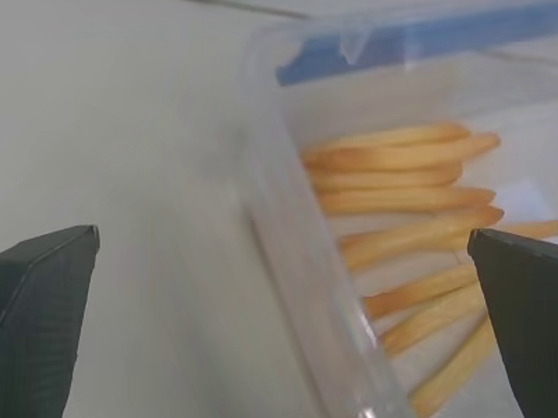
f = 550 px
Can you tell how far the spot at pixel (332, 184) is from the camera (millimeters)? Close to 193 mm.
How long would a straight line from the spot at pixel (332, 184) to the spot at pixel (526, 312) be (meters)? The distance is about 0.112 m.
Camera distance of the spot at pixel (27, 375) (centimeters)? Its depth is about 6.8 cm.
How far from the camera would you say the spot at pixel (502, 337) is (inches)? That's 3.7 in.
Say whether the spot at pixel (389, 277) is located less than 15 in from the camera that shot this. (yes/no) yes
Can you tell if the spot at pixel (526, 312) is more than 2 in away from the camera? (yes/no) yes
